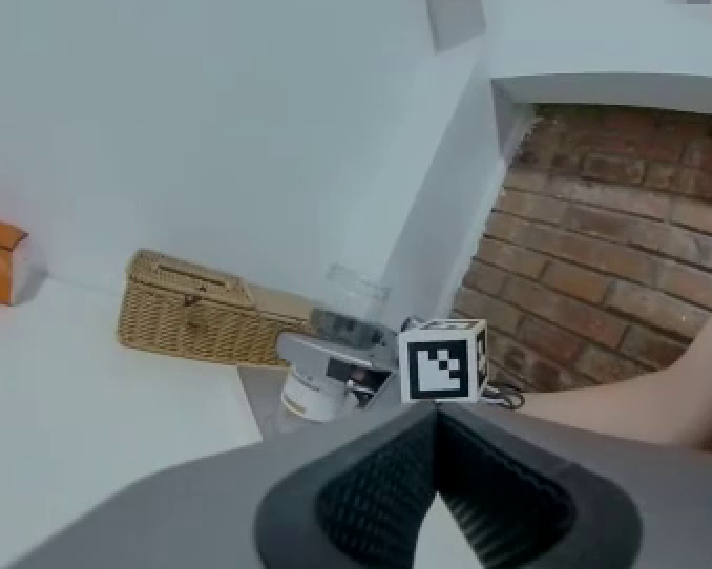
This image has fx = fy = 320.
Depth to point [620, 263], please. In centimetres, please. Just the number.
39.5
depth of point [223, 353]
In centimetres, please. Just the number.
45.5
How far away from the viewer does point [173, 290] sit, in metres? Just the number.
0.401
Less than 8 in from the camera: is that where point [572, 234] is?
no
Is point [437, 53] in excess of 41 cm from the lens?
yes
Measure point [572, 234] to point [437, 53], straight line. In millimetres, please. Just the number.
492
